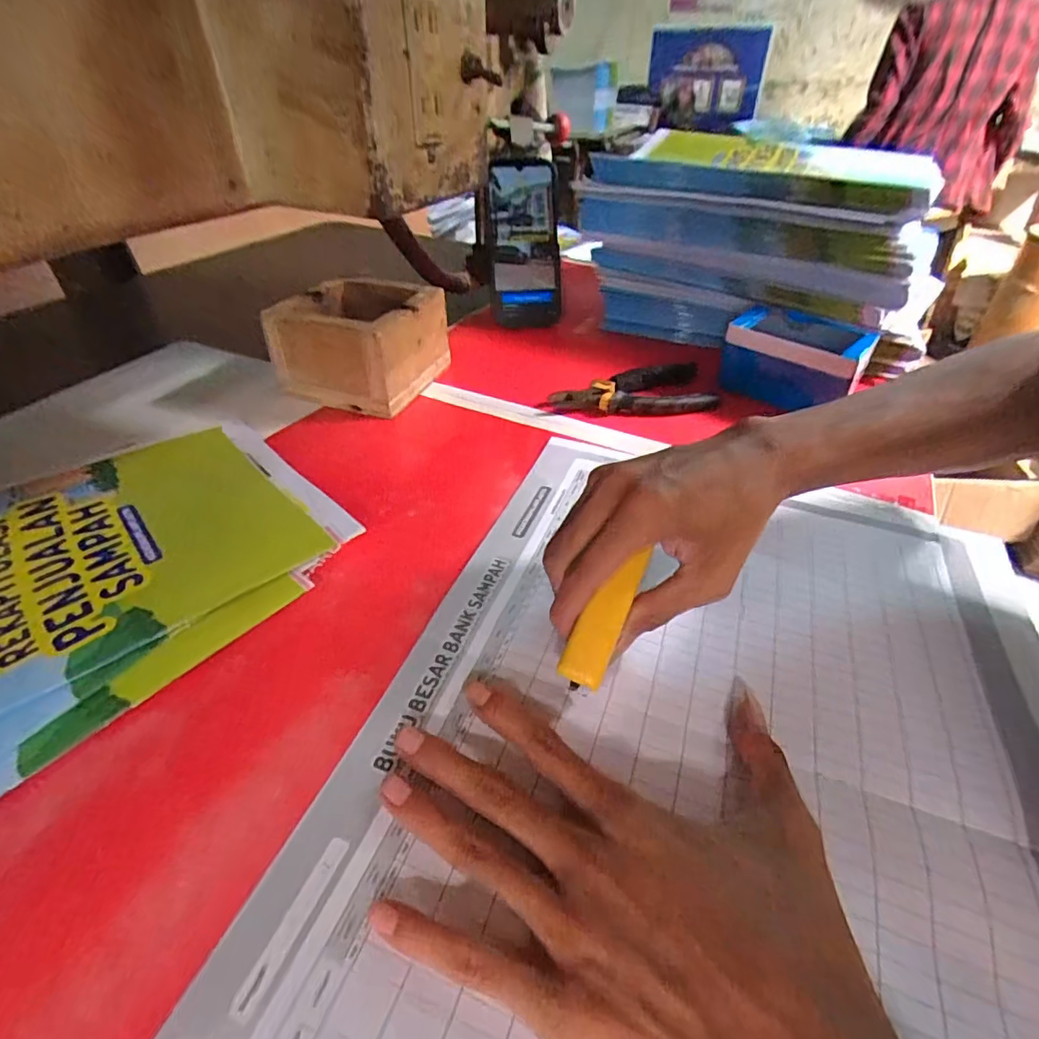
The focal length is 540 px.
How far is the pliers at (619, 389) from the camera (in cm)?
50.8
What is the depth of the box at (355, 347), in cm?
51.3
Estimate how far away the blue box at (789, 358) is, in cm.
51.3
